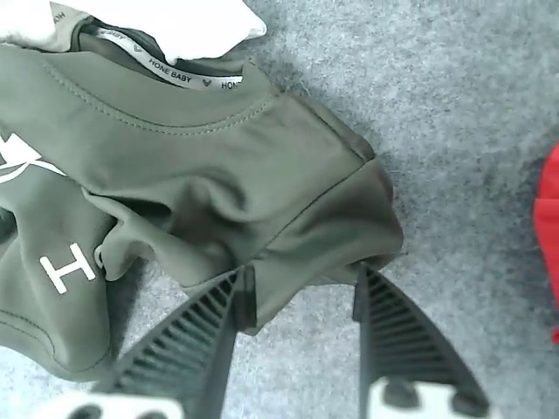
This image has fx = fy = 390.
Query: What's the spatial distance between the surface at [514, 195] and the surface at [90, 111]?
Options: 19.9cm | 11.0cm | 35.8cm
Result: 19.9cm
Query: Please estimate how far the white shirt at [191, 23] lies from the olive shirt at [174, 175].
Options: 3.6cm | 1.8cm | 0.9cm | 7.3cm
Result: 7.3cm
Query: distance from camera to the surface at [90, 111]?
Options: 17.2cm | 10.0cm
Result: 17.2cm
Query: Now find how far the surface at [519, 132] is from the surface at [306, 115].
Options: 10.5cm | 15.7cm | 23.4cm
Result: 10.5cm
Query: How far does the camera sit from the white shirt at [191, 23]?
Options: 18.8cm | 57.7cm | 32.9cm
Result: 18.8cm
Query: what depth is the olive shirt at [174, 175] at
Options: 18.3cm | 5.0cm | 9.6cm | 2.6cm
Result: 18.3cm
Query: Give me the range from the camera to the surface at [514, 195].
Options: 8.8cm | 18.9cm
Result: 18.9cm
